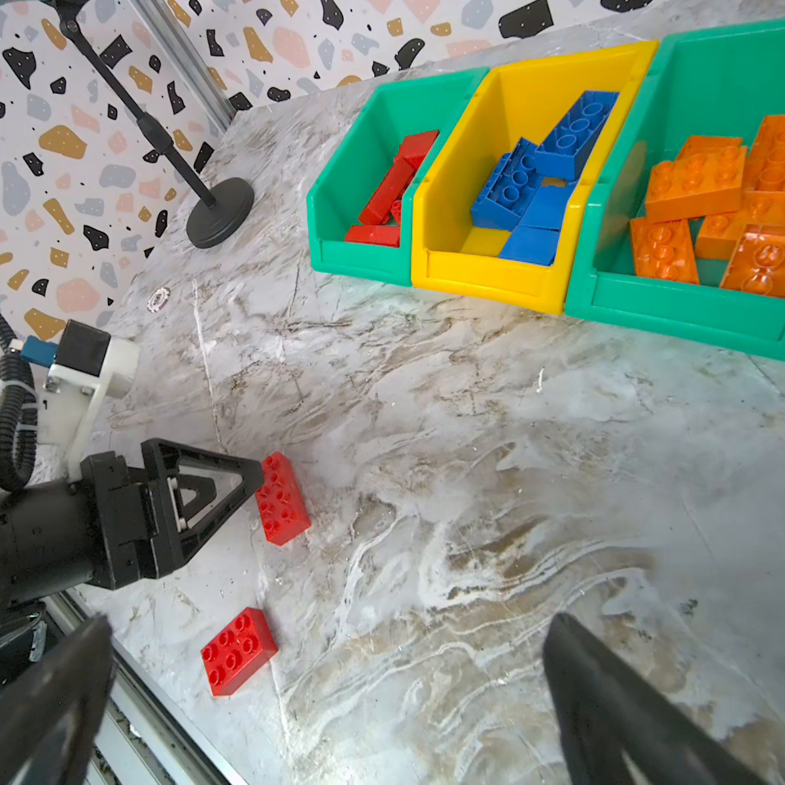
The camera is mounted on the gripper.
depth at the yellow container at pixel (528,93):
36.2 cm
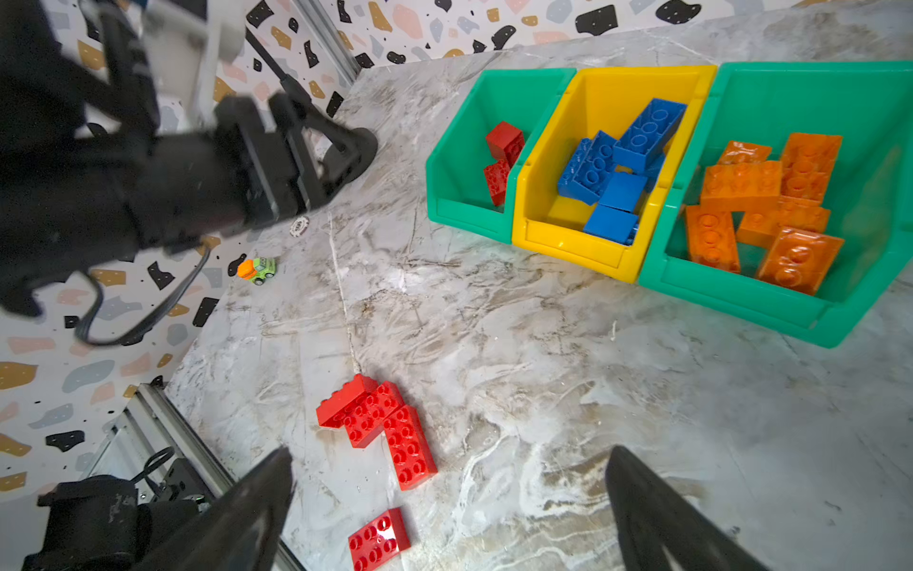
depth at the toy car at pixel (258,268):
52.0 cm
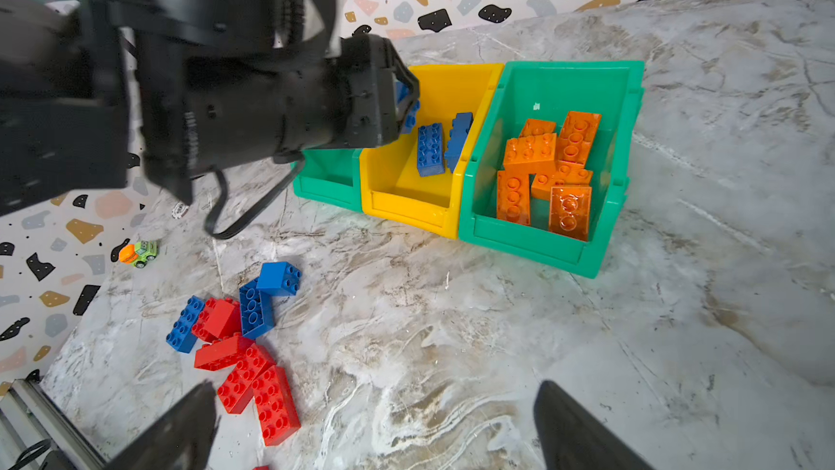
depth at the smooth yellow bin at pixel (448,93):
40.4 cm
